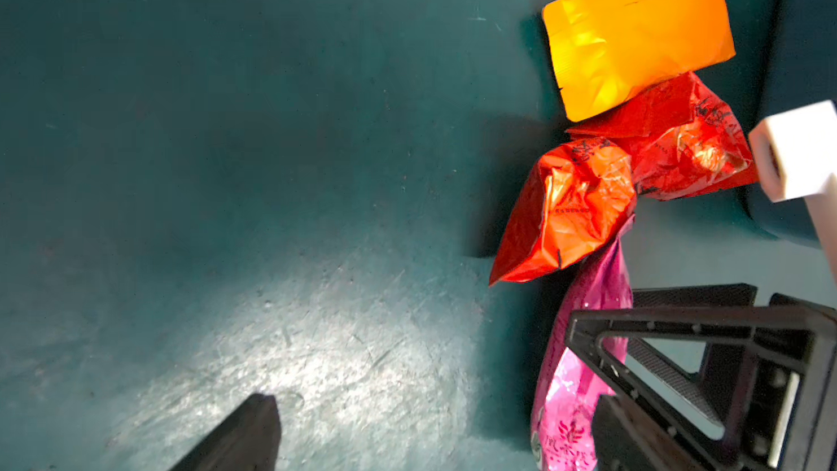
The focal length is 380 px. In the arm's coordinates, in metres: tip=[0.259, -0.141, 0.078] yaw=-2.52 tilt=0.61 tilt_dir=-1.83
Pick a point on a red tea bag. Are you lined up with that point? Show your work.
Red tea bag: pixel (678, 131)
Going straight down, the gripper lands at: (358, 322)
Offset right in the picture ≈ 0.136 m
Offset up in the picture ≈ 0.075 m
Picture right, in the arm's axes = (cos(yaw), sin(yaw)) = (cos(-2.52), sin(-2.52)) = (-0.813, -0.582)
Picture up, in the arm's axes = (-sin(yaw), cos(yaw)) = (0.582, -0.813)
Move = offset right * picture right + offset up * picture up = 0.136 * (-0.813, -0.582) + 0.075 * (0.582, -0.813) = (-0.067, -0.140) m
Goal = tip + move = (0.259, -0.141) + (-0.067, -0.140) = (0.192, -0.281) m
Length of the move = sqrt((-0.067)^2 + (-0.140)^2) = 0.155 m
Lined up (within 0.02 m)? 0.155 >= 0.02, so no
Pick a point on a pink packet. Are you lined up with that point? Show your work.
Pink packet: pixel (569, 386)
Going straight down, the gripper lands at: (358, 322)
Offset right in the picture ≈ 0.085 m
Offset up in the picture ≈ -0.031 m
Picture right, in the arm's axes = (cos(yaw), sin(yaw)) = (cos(-2.52), sin(-2.52)) = (-0.813, -0.582)
Picture up, in the arm's axes = (-sin(yaw), cos(yaw)) = (0.582, -0.813)
Move = offset right * picture right + offset up * picture up = 0.085 * (-0.813, -0.582) + (-0.031) * (0.582, -0.813) = (-0.087, -0.024) m
Goal = tip + move = (0.259, -0.141) + (-0.087, -0.024) = (0.172, -0.165) m
Length of the move = sqrt((-0.087)^2 + (-0.024)^2) = 0.090 m
Lined up (within 0.02 m)? 0.090 >= 0.02, so no
